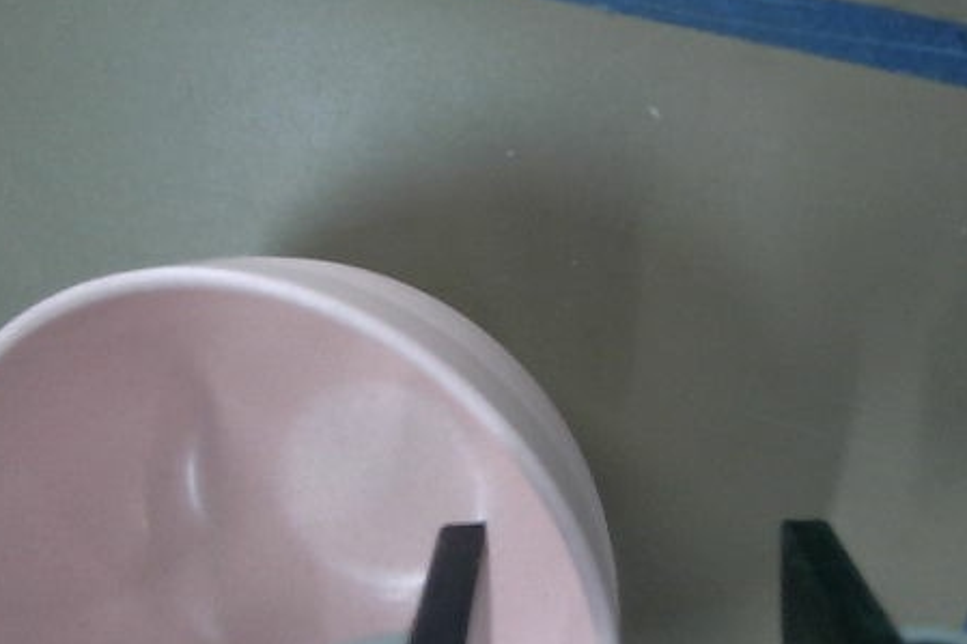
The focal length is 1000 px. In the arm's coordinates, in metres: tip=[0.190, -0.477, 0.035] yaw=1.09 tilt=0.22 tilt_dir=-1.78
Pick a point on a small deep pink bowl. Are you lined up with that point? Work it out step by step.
Small deep pink bowl: pixel (194, 477)
Going straight down, the gripper lands at: (634, 580)
Offset right in the picture: about -0.103 m
Offset up in the picture: about -0.006 m (measured parallel to the ground, though from here the point appears above the landing spot)
Picture right, in the arm's axes = (cos(yaw), sin(yaw)) = (cos(1.09), sin(1.09)) = (0.462, 0.887)
Picture up, in the arm's axes = (-sin(yaw), cos(yaw)) = (-0.887, 0.462)
Move = offset right * picture right + offset up * picture up = -0.103 * (0.462, 0.887) + (-0.006) * (-0.887, 0.462) = (-0.042, -0.094) m
Target = tip + move = (0.190, -0.477) + (-0.042, -0.094) = (0.148, -0.571) m
Distance to move = sqrt((-0.042)^2 + (-0.094)^2) = 0.103 m
Lined up (within 0.02 m)? 0.103 >= 0.02, so no
